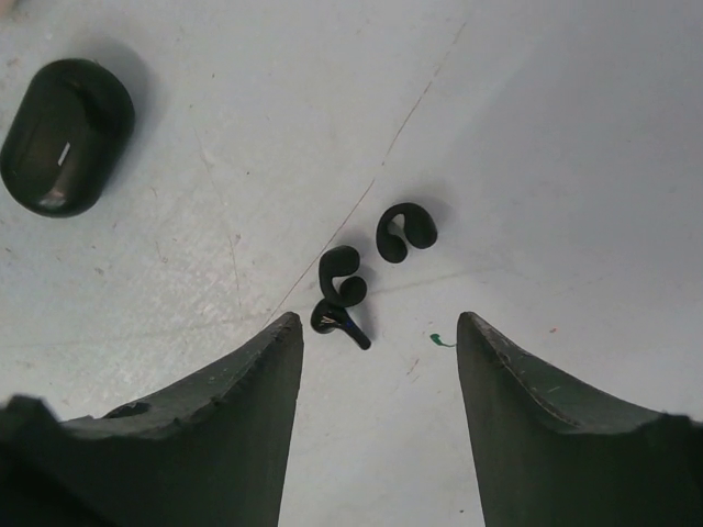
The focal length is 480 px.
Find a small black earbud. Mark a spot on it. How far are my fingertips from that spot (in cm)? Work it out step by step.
Where the fingertips would meet: pixel (377, 321), depth: about 14.9 cm
Small black earbud: pixel (332, 318), depth: about 20.9 cm
Forward = object depth - fingertip depth = 20.9 - 14.9 = 6.0 cm
Right of the fingertips: about -2.0 cm
Down from the fingertips: about 0.6 cm
Total distance = sqrt(forward^2 + right^2 + down^2) = sqrt(6.0^2 + (-2.0)^2 + 0.6^2) = 6.4 cm
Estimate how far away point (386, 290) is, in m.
0.214
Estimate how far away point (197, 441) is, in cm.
6.5
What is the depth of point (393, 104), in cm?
19.2
